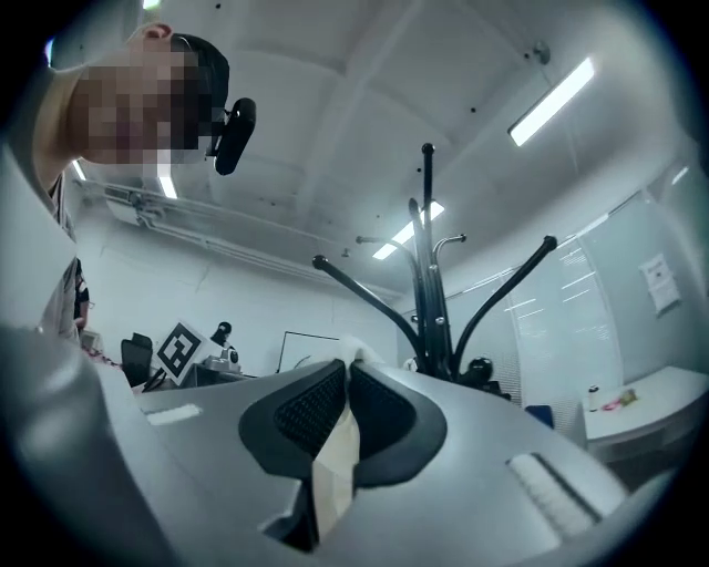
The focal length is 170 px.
Can you tell how far the surface at (396, 124) is from the camera, in cm? Answer in a sentence.
The depth of the surface at (396, 124) is 154 cm.
What depth would a depth sensor at the camera report for the surface at (258, 310), in cm? Answer in a sentence.
The camera sees the surface at (258, 310) at a depth of 253 cm.
Which would the camera see as farther away: the surface at (398, 275) or the surface at (216, 198)? Answer in a sentence.
Of the two, the surface at (398, 275) and the surface at (216, 198), the farther is the surface at (398, 275).
